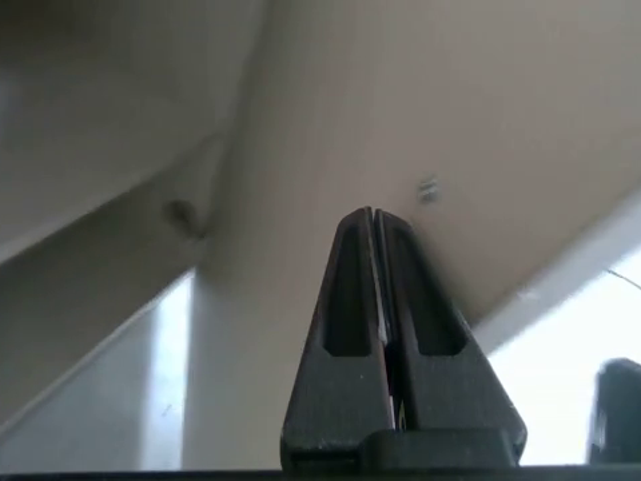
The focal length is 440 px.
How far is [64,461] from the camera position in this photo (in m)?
0.604

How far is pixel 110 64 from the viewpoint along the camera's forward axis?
1.780 feet

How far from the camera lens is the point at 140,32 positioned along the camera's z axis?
520 millimetres

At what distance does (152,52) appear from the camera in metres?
0.526
